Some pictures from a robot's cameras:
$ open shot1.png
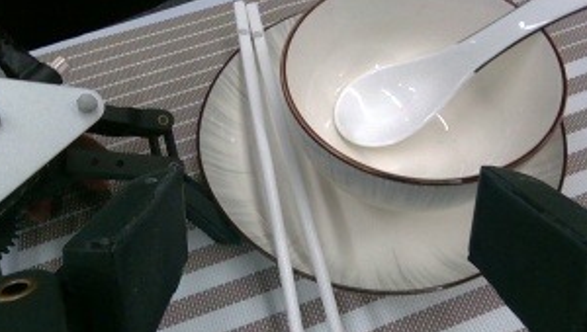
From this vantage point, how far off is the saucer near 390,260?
About 19.4cm.

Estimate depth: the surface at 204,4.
About 32.1cm.

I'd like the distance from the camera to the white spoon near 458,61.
About 19.6cm.

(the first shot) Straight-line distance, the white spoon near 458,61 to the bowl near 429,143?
About 4.4cm.

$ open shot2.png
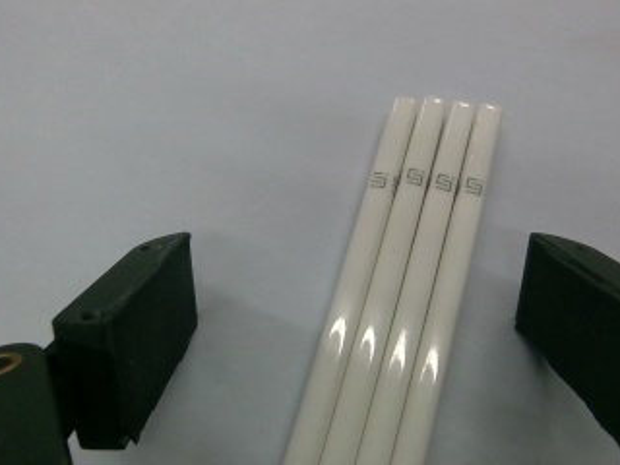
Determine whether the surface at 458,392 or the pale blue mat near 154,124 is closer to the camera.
The surface at 458,392.

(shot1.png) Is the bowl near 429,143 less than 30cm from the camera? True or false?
True.

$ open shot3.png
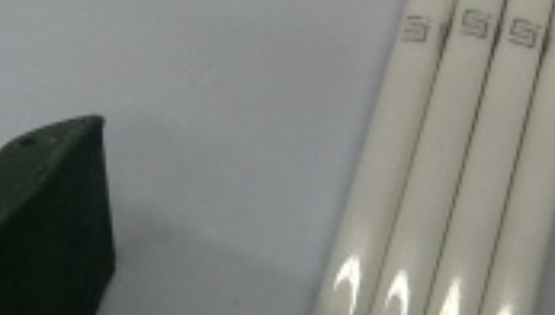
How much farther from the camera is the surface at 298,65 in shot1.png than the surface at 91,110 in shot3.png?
8.1cm.

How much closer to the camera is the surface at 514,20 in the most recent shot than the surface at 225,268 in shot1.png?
10.3cm.

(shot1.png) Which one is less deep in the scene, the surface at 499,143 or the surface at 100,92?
The surface at 499,143.

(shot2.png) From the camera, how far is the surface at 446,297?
About 9.7cm.

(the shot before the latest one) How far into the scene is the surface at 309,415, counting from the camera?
About 8.7cm.

